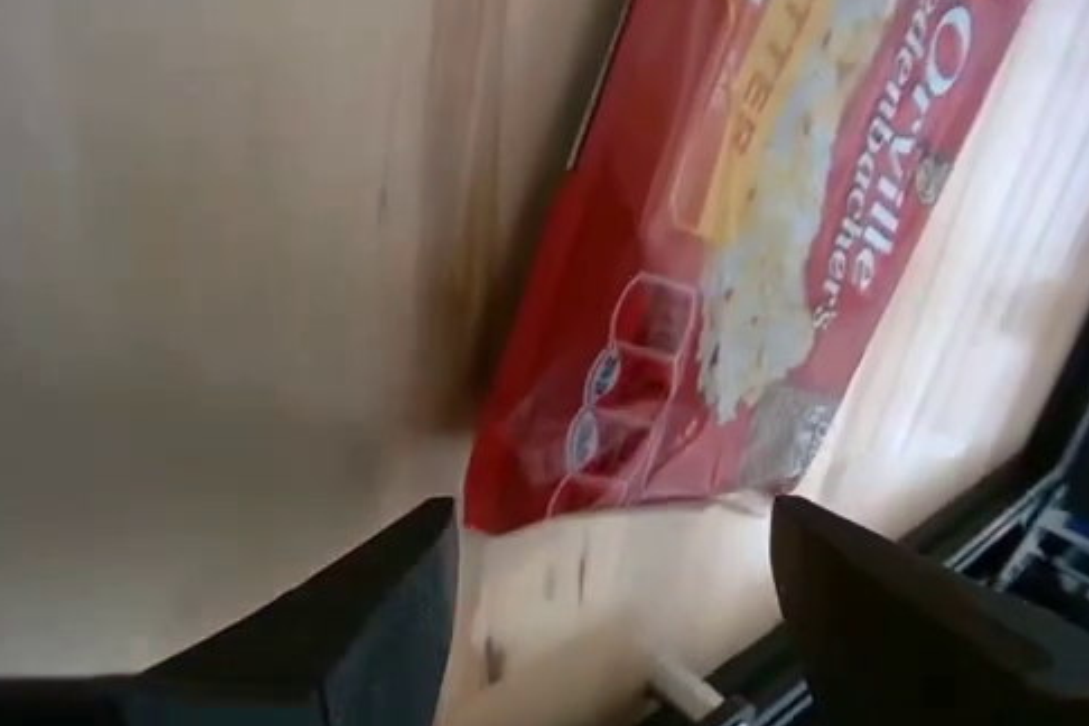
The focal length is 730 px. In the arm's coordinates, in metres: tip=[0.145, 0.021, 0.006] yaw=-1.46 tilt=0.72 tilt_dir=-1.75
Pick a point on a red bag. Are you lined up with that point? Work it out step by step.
Red bag: at (787, 113)
Going straight down, the gripper lands at: (589, 496)
Gap right in the image ~ 0.038 m
Gap up in the image ~ 0.053 m
Image right, in the arm's axes = (cos(yaw), sin(yaw)) = (cos(-1.46), sin(-1.46)) = (0.111, -0.994)
Image up, in the arm's axes = (-sin(yaw), cos(yaw)) = (0.994, 0.111)
Move = gap right * image right + gap up * image up = 0.038 * (0.111, -0.994) + 0.053 * (0.994, 0.111) = (0.057, -0.032) m
Goal = tip + move = (0.145, 0.021) + (0.057, -0.032) = (0.202, -0.011) m
Distance to move = sqrt(0.057**2 + (-0.032)**2) = 0.065 m
Lined up (within 0.02 m)? 0.065 >= 0.02, so no
